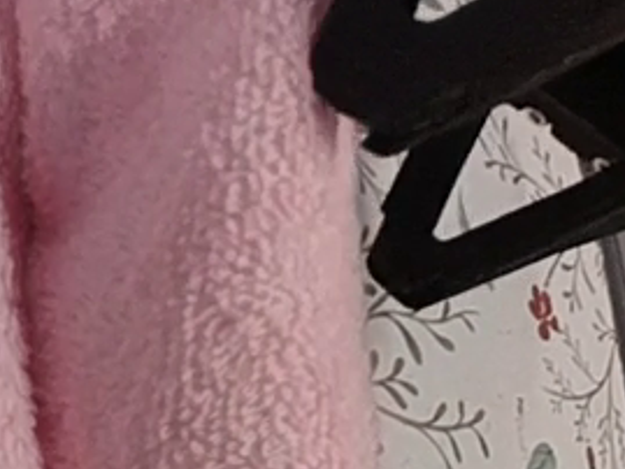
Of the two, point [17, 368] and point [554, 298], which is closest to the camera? The closer one is point [17, 368].
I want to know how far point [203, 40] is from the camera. Approximately 103 mm.
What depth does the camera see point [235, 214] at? Somewhere near 90 mm.
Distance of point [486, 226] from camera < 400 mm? yep
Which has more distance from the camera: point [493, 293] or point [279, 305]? point [493, 293]
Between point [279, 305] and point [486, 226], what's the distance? Roughly 80 mm in a straight line.
